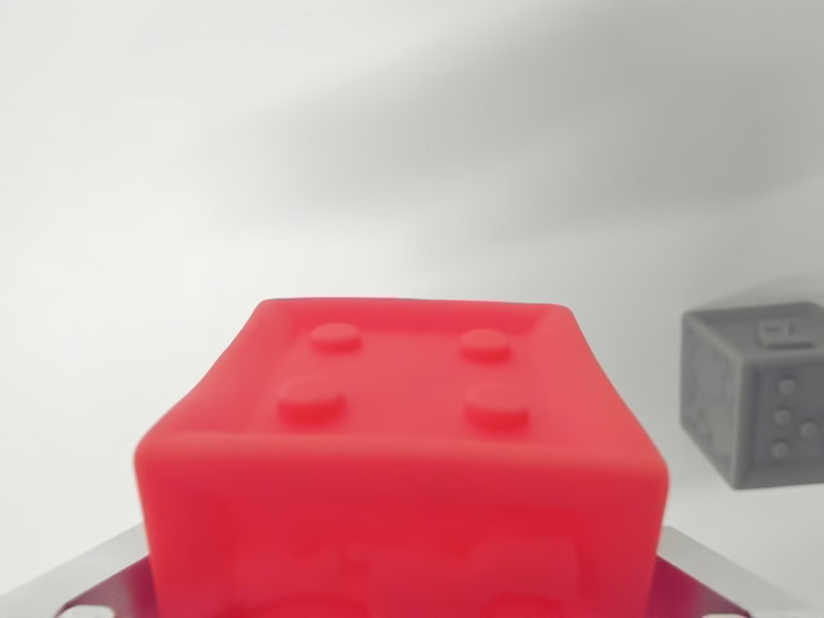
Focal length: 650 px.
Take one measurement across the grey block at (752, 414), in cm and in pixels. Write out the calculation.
True span: about 7.3 cm
Edge pixels: (752, 308), (752, 487)
Span in the image = 487 - 308 = 179 px
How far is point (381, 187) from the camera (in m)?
0.261
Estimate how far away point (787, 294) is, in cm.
27.2
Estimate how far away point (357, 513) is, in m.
0.069
